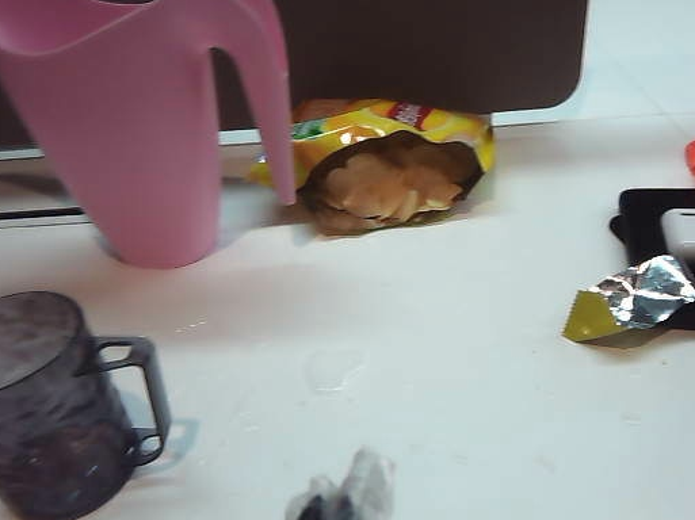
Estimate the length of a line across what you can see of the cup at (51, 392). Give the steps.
Physical span ≈ 11.8 cm
Opposite edges: (27, 293), (82, 514)
Span in pixels = √((82 − 27)² + (514 − 293)²) = 228 px
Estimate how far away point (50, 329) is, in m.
0.316
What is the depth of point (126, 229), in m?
0.477
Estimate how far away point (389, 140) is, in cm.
55.1
